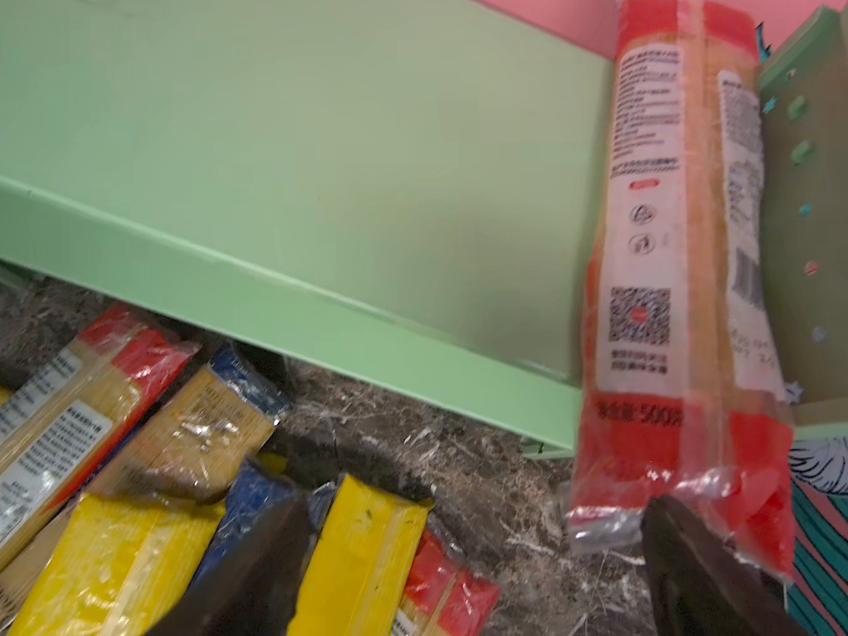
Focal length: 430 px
nearest to the jaws — the red-ended packet at (685,410) or the yellow packet at (374,524)? closer: the red-ended packet
can u tell if the yellow-half packet at (131,549) is left or right of gripper The answer is left.
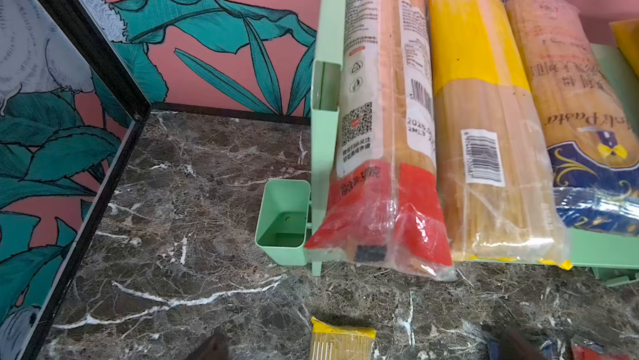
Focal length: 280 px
nearest to the jaws — the yellow-half packet at (340,357) or the red-ended packet at (382,227)? closer: the red-ended packet
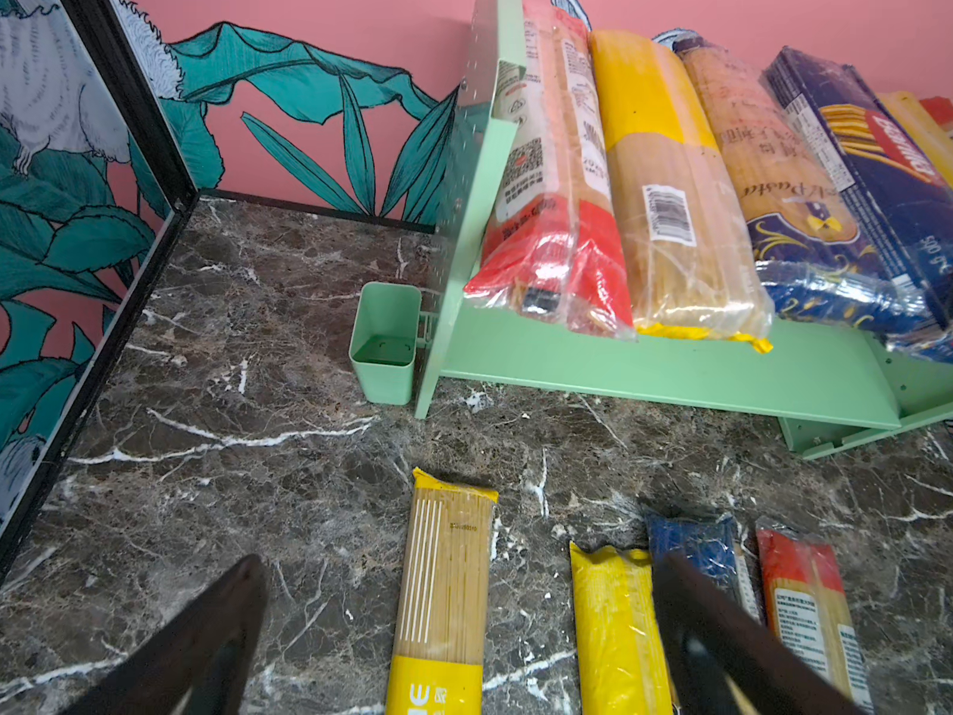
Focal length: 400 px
nearest to the jaws — the red-ended packet at (554,274) or the plain yellow-banded packet at (442,606)? closer: the red-ended packet
